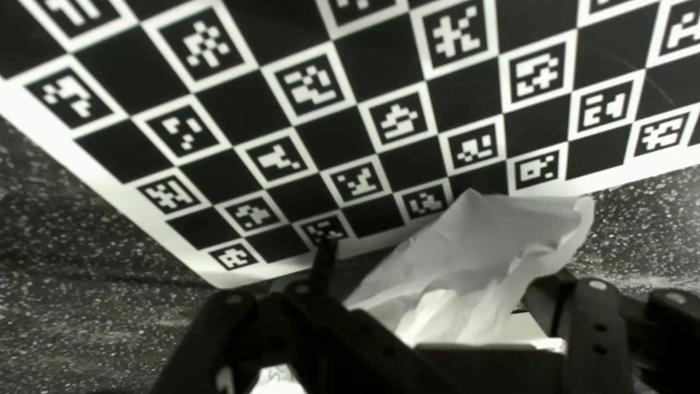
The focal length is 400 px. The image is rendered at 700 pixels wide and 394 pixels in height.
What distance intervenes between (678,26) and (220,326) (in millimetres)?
142

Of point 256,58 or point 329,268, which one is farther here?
point 329,268

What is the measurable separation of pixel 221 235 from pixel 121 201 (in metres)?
0.035

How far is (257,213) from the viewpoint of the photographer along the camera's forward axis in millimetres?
143

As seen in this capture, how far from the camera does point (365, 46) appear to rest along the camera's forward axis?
99mm

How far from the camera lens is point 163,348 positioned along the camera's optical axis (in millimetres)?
236

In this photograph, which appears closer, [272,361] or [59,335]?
[272,361]

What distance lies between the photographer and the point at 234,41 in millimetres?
95

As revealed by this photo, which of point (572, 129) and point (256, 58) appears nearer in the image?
point (256, 58)

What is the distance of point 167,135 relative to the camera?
4.46 inches

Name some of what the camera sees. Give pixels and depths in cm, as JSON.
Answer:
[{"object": "crumpled white paper wad", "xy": [480, 245], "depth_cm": 14.1}]

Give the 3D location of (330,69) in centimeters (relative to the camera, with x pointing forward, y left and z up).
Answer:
(10.2, 0.5, 3.3)

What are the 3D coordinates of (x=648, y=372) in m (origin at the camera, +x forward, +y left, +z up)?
(0.116, -0.086, -0.050)

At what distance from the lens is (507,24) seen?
9.9 cm

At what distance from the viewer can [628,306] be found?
114 millimetres

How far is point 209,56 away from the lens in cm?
9.6

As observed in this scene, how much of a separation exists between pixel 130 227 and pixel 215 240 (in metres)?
0.034

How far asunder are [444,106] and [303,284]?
0.217 ft
